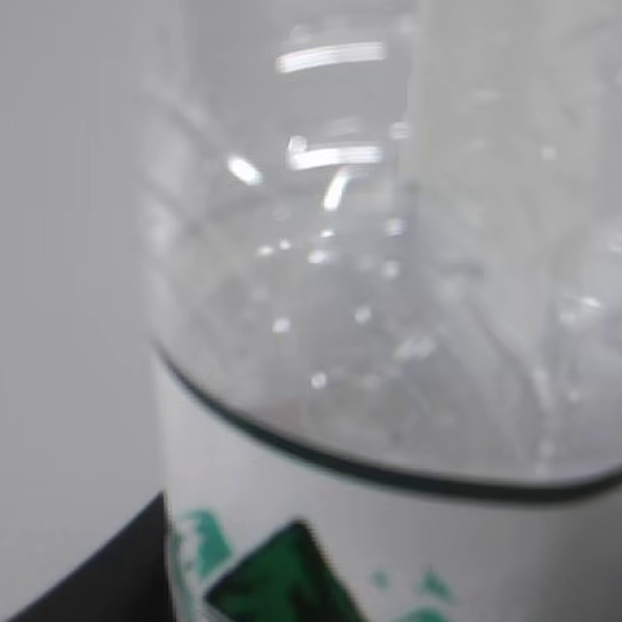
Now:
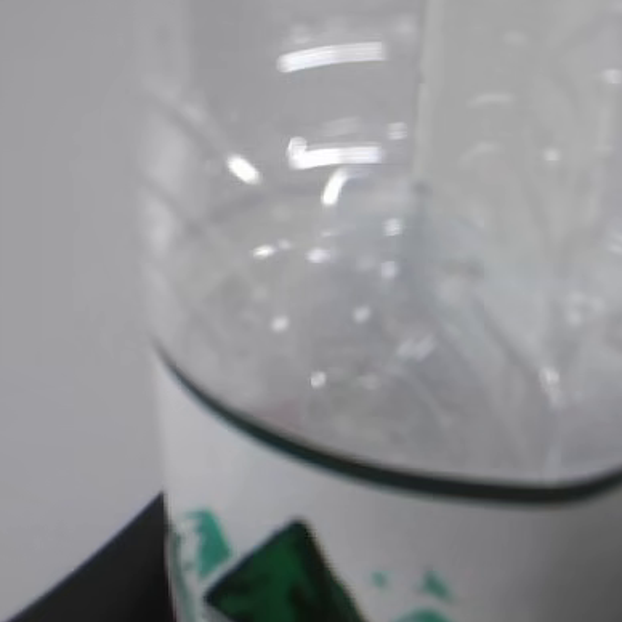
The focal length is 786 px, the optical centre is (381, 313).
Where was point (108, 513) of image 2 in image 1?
[110, 522]
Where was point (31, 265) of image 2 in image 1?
[30, 274]
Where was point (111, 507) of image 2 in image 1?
[113, 515]
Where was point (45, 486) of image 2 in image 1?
[47, 496]
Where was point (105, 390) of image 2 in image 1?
[105, 398]
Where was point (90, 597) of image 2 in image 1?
on the gripper
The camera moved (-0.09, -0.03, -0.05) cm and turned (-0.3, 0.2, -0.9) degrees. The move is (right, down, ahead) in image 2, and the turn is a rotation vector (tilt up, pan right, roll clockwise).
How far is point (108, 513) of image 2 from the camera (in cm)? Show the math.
Same point in image 1: (110, 522)
Lens distortion: small
With the camera's turn undone = (110, 522) rotated by (0.3, -0.2, 0.9) degrees = (104, 514)
Disparity in x = 104 - 108 = -4 px, too small to triangulate
Depth by eye ≈ 31.2 cm
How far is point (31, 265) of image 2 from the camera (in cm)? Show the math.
Same point in image 1: (30, 274)
Lens distortion: small
With the camera's turn undone = (30, 274) rotated by (0.3, -0.2, 0.9) degrees = (27, 264)
Disparity in x = 27 - 31 = -4 px, too small to triangulate
Depth by eye ≈ 31.3 cm
